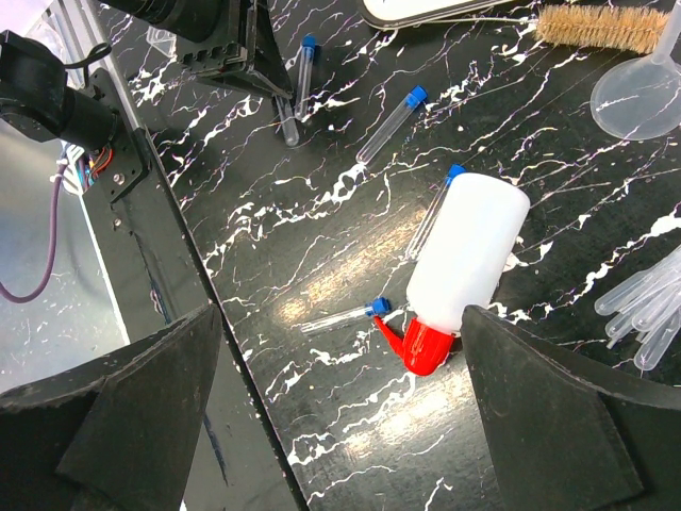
Answer left or right: which side of the funnel near 636,96 is the hand on in the photo? left
In the wrist camera image, does the funnel near 636,96 need to be moved right or left to be at the bottle near 476,228? left
which way should the gripper go, right or left, to give the brush near 632,29 more room? left
For moving the bottle near 476,228 to the funnel near 636,96, state the direction in the image: up or down. up
